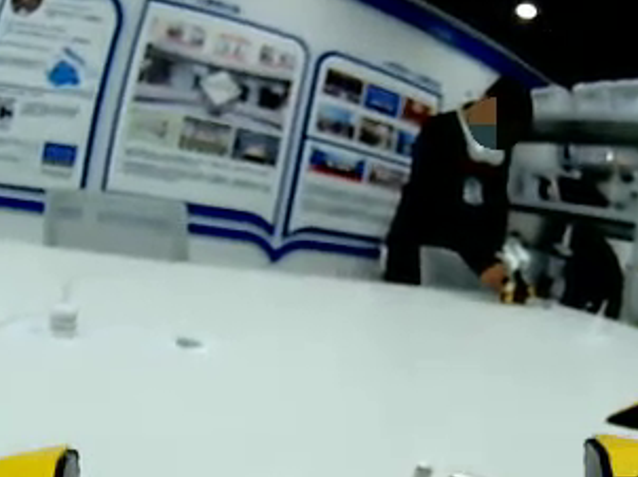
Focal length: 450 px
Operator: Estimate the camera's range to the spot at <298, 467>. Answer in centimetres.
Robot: roughly 33.9 centimetres
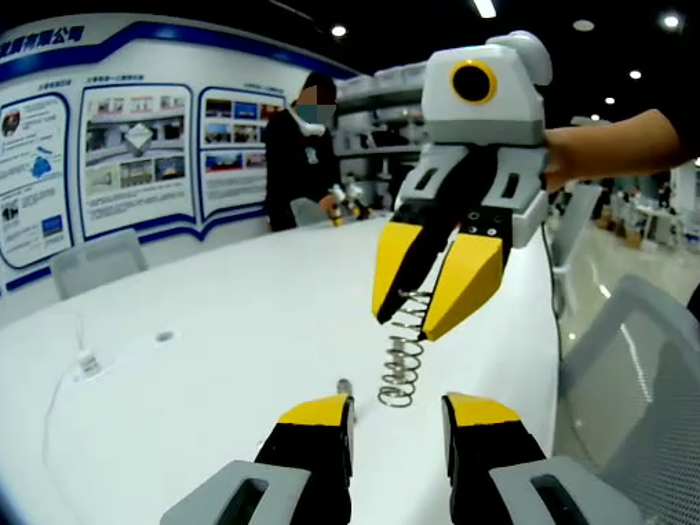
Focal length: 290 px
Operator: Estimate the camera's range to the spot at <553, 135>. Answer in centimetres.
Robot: roughly 17.4 centimetres
